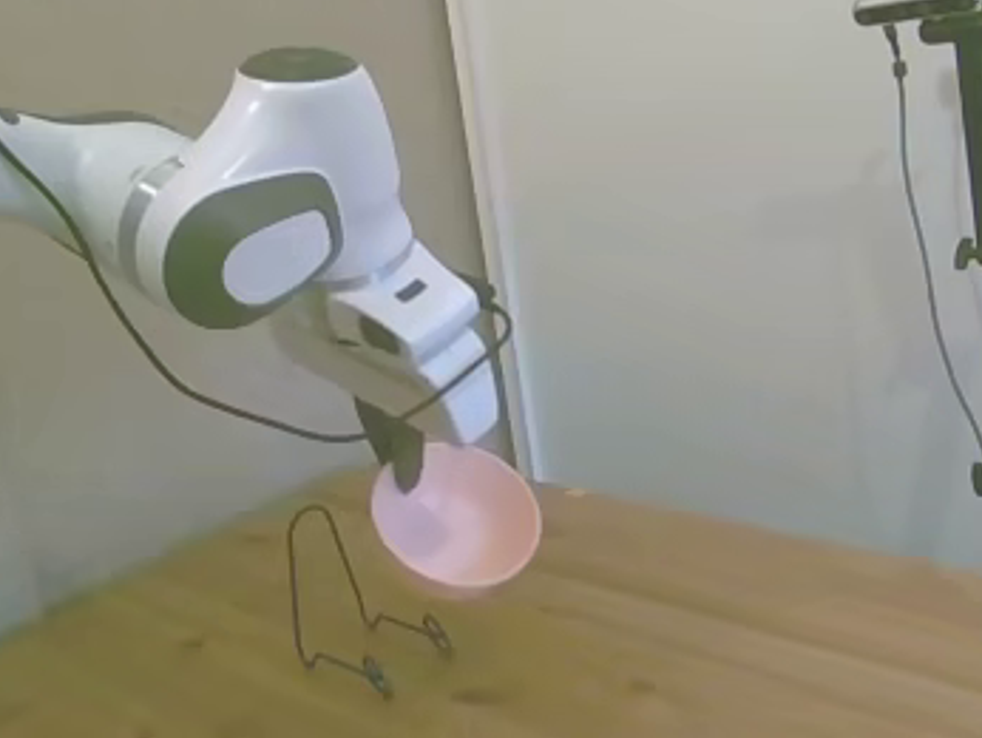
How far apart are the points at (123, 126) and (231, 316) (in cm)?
14.8
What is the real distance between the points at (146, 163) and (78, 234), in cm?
6.9
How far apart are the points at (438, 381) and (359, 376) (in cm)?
10.1
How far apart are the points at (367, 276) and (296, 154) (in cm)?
9.8
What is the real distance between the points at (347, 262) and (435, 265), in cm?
6.4
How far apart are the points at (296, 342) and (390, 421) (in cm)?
9.2
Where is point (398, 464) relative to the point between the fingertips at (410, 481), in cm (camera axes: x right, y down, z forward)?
-0.4, -1.7, -2.9
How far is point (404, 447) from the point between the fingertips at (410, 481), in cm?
5.4
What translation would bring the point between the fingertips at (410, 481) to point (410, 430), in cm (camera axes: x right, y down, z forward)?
0.7, -4.4, -4.9
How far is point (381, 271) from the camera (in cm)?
69.9
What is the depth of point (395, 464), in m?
0.832
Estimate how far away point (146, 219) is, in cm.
60.4
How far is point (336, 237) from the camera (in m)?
0.649
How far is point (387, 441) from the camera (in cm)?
82.1
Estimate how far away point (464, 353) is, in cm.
71.2
